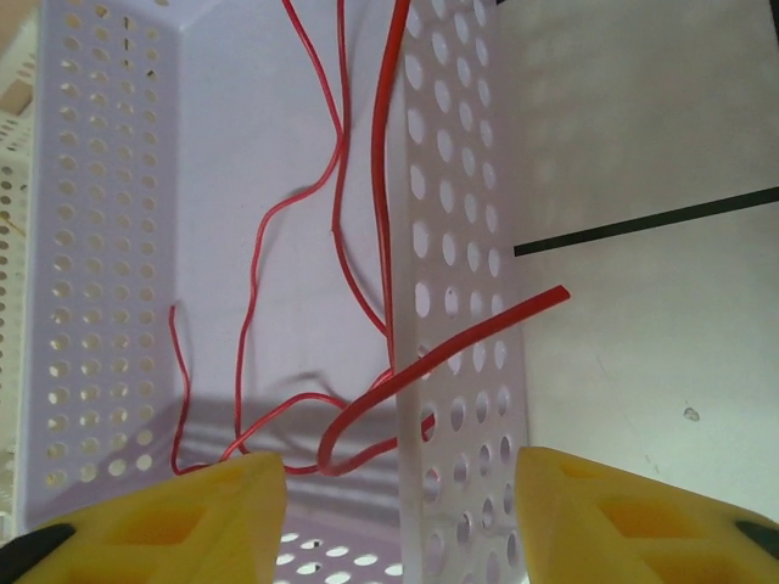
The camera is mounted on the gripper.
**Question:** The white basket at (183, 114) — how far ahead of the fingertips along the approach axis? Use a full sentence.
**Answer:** For the fingertips to be even with the white basket at (183, 114), the arm must advance 27.8 cm.

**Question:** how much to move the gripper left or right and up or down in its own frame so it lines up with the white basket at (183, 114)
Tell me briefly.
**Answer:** Shift 14.3 cm to the left and 3.8 cm up.

